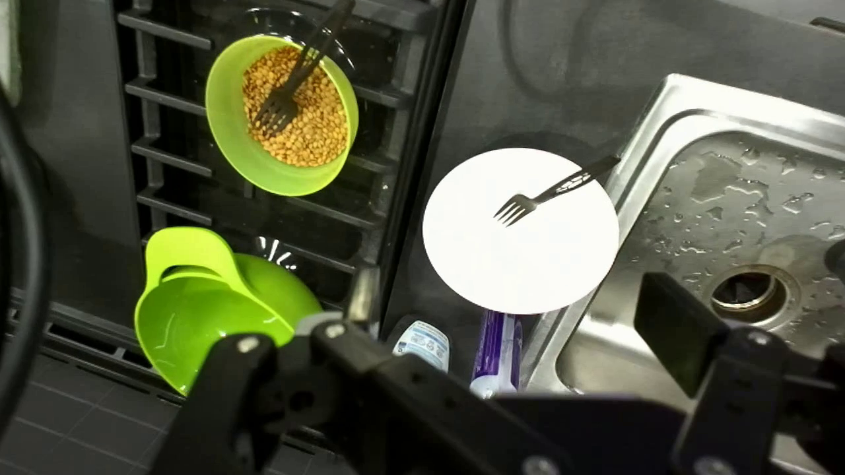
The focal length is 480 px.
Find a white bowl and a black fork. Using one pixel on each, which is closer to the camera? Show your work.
White bowl: at (488, 264), depth ≈ 50.9 cm
Black fork: at (558, 188), depth ≈ 43.0 cm
Compare the depths: 43.0 < 50.9
Answer: black fork
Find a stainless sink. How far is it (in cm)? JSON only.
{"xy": [733, 102], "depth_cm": 41.5}
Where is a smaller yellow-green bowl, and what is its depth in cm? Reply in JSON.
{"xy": [228, 119], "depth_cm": 39.0}
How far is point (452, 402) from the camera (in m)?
0.09
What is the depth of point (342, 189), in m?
0.52
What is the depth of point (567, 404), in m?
0.09
